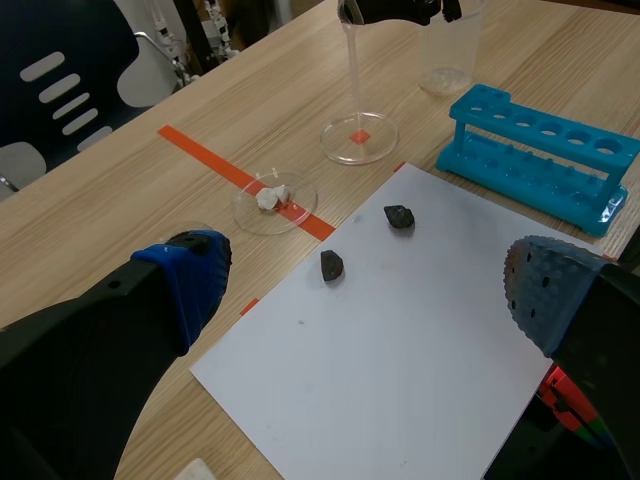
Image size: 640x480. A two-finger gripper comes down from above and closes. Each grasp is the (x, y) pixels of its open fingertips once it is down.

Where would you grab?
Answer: [[311, 272], [355, 264]]

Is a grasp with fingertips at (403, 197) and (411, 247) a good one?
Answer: Yes

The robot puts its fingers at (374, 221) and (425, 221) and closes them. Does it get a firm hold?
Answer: Yes

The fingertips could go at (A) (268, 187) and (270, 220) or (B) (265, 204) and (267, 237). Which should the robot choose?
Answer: A

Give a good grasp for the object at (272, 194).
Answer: [[265, 182], [284, 221]]

